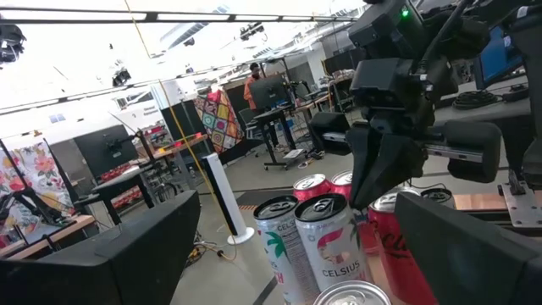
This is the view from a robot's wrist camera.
Give me the range from the camera to the spot at pixel (145, 107).
A: 10.1 m B: 20.2 m C: 5.0 m
=> C
does the camera sit more than 7.2 m from the spot at pixel (152, 135)
A: Yes B: No
=> B
camera to the spot at pixel (63, 95) distance pls
A: 4.0 m B: 8.1 m C: 16.6 m
=> A
